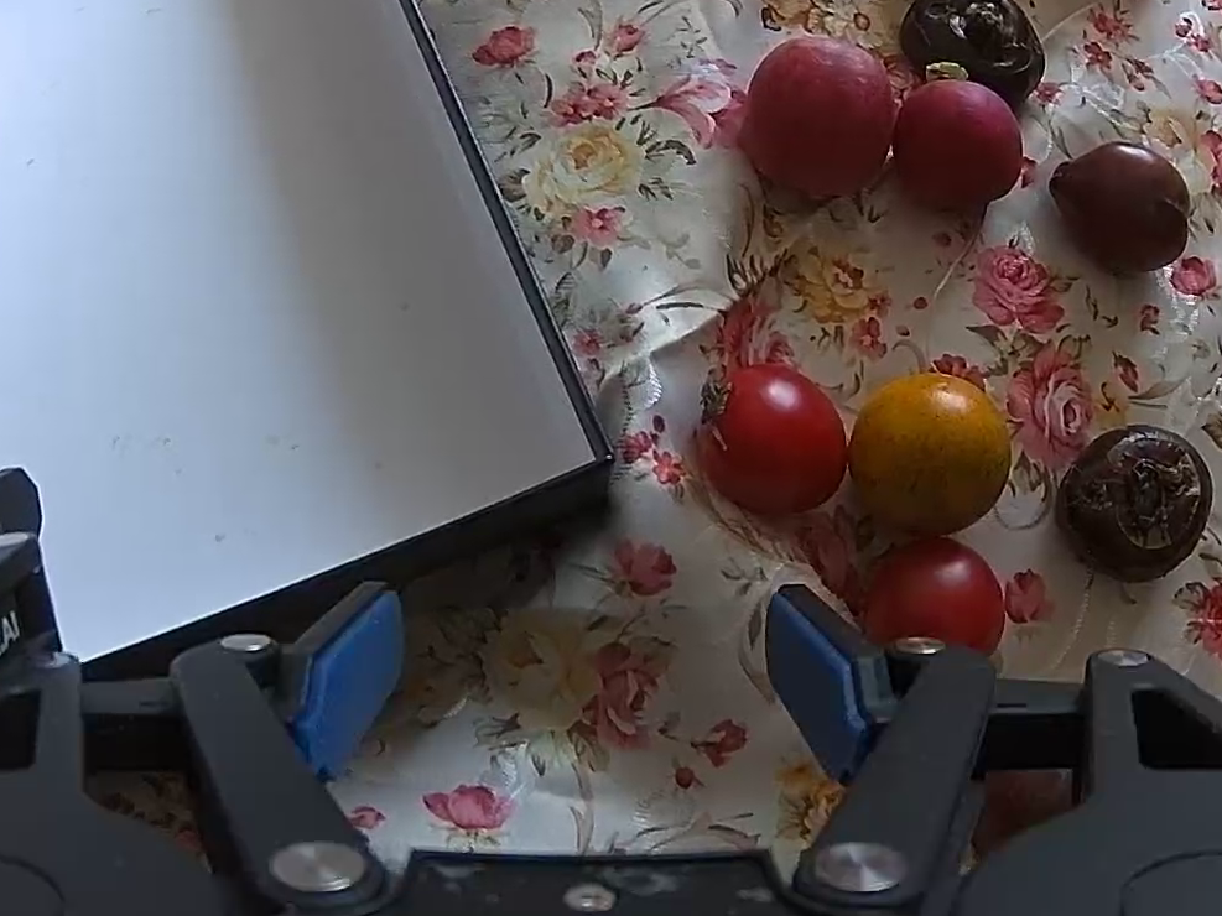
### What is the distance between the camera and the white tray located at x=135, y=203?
25.1 cm

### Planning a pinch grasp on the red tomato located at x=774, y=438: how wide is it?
3.5 cm

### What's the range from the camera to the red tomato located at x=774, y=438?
20.6 cm

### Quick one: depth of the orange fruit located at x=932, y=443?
19.7 cm

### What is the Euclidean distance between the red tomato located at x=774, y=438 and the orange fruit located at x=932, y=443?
3.6 cm

